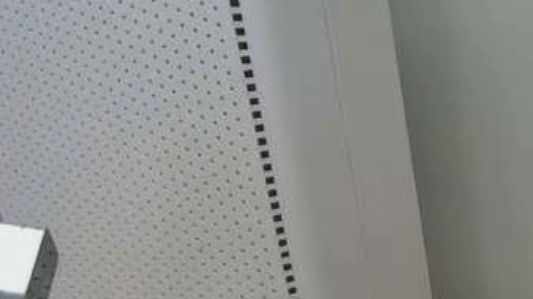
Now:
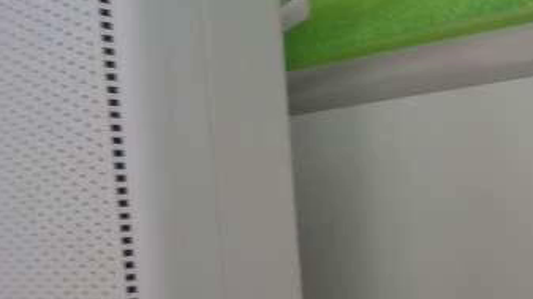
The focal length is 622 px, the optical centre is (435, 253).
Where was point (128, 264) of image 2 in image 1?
[264, 154]
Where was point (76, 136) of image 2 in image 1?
[190, 13]
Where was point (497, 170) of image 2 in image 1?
out of view
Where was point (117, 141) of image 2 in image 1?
[239, 14]
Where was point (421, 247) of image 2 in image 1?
[520, 121]
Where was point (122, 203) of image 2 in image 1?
[251, 83]
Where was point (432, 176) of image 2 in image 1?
[530, 43]
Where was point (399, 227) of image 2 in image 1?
[495, 101]
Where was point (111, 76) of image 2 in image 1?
out of view
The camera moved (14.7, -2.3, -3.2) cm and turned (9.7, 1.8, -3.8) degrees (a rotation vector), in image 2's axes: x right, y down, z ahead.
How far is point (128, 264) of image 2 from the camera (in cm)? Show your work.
Match in image 1: (264, 154)
Lens distortion: small
With the camera's turn undone = (264, 154) rotated by (-9.7, -1.8, 3.8) degrees = (249, 248)
Disparity in x = 249 - 128 = 121 px
Pixels from centre = 249 - 435 = -186 px
Depth = (focal length * move right - pixels from centre * move ahead) / disparity = (622 * 14.7 - (-186) * (-3.2)) / 121 = (9143.4 - 595.2) / 121 = 8548.2 / 121 = 70.6 cm
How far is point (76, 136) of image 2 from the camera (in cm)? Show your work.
Match in image 1: (190, 13)
Lens distortion: small
With the camera's turn undone = (190, 13) rotated by (-9.7, -1.8, 3.8) degrees = (193, 110)
Disparity in x = 193 - 76 = 117 px
Pixels from centre = 193 - 435 = -242 px
Depth = (focal length * move right - pixels from centre * move ahead) / disparity = (622 * 14.7 - (-242) * (-3.2)) / 117 = (9143.4 - 774.4) / 117 = 8369 / 117 = 71.5 cm
